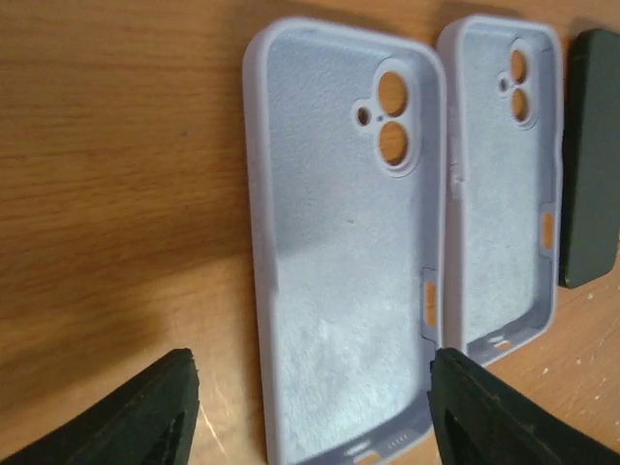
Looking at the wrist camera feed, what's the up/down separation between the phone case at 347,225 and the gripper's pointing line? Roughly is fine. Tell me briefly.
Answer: Approximately 2 cm up.
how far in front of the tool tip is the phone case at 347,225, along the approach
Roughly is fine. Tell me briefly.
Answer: Around 5 cm to go.
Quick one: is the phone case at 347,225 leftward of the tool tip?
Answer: no
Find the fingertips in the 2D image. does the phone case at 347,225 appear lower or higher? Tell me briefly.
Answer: The phone case at 347,225 is higher in the 2D image.
